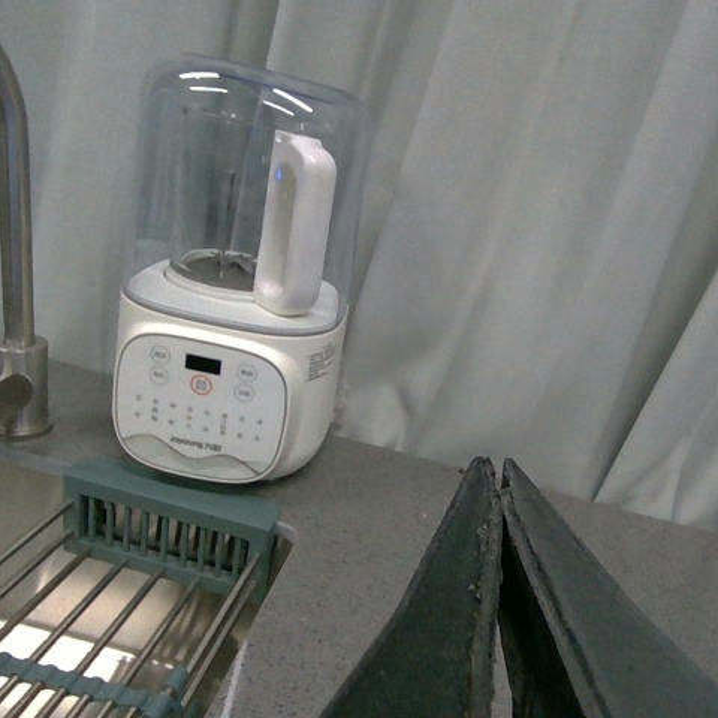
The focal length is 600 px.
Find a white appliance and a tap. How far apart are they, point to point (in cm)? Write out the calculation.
White appliance: pixel (232, 314), depth ≈ 51.0 cm
Tap: pixel (6, 404), depth ≈ 51.6 cm
Offset across the image ≈ 21.5 cm
Depth offset = 51.6 - 51.0 = 0.6 cm
Straight-line distance = √(offset across the image² + depth offset²) = √(21.5² + 0.6²) = 21.5 cm
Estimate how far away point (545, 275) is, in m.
0.622
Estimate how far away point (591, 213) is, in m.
0.596
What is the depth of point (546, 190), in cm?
60.4
